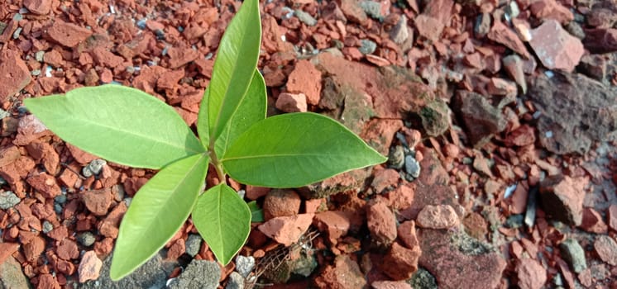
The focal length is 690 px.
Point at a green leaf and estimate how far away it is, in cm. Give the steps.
Position in the image: (118, 125)
Edge pixels: (24, 101), (203, 146)
Size in the image = sqrt((203 - 24)^2 + (146 - 101)^2) = 185 px
Physical size ≈ 6.1 cm
Distance from the camera = focal length * physical size / size in the image = 690 * 6.1 / 185 = 22.8 cm
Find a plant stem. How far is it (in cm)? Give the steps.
Position in the image: (217, 163)
Edge pixels: (210, 143), (225, 182)
Size in the image = sqrt((225 - 210)^2 + (182 - 143)^2) = 42 px
Physical size ≈ 1.6 cm
Distance from the camera = focal length * physical size / size in the image = 690 * 1.6 / 42 = 26.3 cm
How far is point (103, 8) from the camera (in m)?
0.353
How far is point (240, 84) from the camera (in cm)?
23.4
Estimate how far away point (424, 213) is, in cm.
32.8
